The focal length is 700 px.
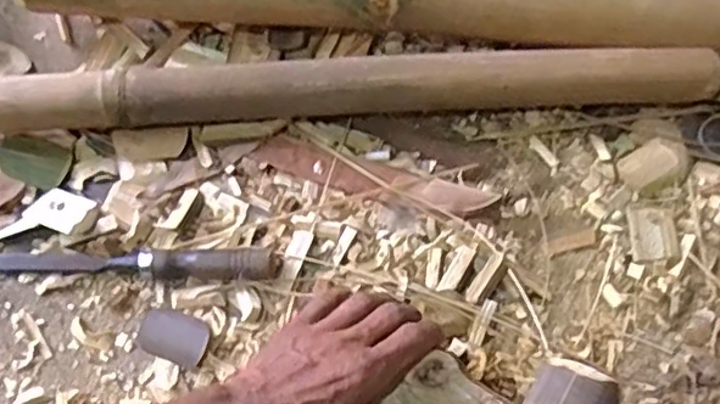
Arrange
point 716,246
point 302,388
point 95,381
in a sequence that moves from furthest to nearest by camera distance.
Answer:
1. point 716,246
2. point 95,381
3. point 302,388

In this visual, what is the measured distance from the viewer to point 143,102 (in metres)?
0.583

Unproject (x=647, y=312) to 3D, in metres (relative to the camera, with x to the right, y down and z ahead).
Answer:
(0.238, 0.093, 0.581)

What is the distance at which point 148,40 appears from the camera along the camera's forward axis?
65.6cm

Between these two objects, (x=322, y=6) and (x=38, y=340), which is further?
(x=322, y=6)

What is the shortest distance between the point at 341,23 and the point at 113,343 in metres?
0.335

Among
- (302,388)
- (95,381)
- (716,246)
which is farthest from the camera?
(716,246)

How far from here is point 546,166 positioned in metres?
0.631

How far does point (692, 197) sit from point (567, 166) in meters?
0.109

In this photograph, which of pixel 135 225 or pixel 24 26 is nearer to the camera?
pixel 135 225

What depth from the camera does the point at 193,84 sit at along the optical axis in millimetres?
587

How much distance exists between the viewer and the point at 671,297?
584 millimetres

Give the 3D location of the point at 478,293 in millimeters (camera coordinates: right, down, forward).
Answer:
(97, 77, 574)

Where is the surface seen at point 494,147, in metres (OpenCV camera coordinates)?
(0.118, -0.047, 0.633)

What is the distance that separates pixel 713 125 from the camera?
25.18 inches

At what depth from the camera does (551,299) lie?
23.06 inches

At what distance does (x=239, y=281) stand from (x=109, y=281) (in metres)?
0.108

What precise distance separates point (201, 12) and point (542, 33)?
0.303m

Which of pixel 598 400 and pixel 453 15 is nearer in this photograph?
pixel 598 400

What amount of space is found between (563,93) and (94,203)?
41.1 centimetres

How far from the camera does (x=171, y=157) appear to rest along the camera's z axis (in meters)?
0.607

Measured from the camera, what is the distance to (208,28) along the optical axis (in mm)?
663

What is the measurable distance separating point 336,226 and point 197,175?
0.127 m
